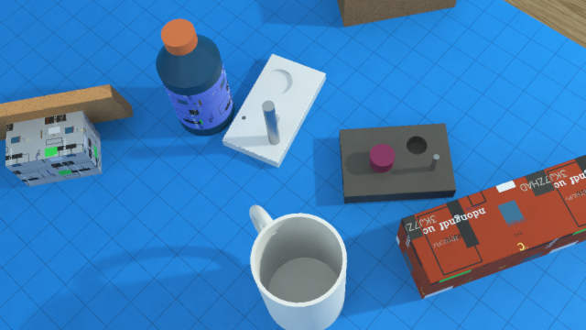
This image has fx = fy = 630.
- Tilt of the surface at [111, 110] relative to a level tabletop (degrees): 74
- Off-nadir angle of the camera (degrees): 25
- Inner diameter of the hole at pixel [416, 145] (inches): 0.8
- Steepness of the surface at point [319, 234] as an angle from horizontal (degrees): 90
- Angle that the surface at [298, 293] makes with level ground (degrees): 0
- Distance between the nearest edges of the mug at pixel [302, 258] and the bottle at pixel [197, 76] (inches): 4.8
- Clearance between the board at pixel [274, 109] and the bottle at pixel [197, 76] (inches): 0.2
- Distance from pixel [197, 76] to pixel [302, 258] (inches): 7.7
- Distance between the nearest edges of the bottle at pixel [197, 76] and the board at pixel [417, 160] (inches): 4.5
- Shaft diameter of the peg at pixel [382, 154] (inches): 1.0
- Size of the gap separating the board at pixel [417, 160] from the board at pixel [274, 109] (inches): 1.7
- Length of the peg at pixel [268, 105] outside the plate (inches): 2.7
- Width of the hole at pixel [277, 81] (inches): 1.3
